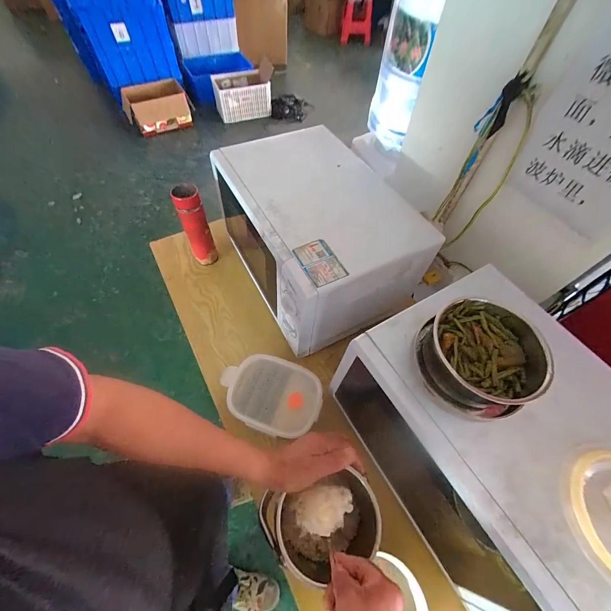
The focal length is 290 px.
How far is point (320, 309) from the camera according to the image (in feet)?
1.805

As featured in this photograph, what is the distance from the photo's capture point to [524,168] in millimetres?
564

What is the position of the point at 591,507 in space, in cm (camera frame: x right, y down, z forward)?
(33.8, 23.9, 34.3)

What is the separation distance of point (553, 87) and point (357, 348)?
53.9cm

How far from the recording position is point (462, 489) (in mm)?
354

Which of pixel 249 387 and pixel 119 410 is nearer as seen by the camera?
pixel 119 410

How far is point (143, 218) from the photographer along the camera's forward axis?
2234 mm

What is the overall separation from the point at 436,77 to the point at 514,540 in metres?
0.937

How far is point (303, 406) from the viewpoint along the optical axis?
592 mm

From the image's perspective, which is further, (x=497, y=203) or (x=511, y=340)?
(x=497, y=203)

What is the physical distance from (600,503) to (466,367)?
21.0 centimetres

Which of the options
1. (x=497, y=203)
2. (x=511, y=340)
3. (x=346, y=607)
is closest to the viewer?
(x=346, y=607)

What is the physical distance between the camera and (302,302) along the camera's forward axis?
0.526 meters

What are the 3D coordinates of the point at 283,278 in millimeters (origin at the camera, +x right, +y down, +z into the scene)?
(-42, -51, 549)

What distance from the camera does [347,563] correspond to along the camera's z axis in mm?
357

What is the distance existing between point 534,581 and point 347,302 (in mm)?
423

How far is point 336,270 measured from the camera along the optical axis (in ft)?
1.673

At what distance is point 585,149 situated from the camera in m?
0.476

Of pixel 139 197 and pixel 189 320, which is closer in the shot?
pixel 189 320

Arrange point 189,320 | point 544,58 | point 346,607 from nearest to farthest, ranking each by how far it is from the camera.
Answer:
point 346,607
point 544,58
point 189,320

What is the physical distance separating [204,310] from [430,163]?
896 mm

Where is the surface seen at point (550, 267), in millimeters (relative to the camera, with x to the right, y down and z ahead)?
(493, -76, 584)

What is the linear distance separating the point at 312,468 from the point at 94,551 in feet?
0.770
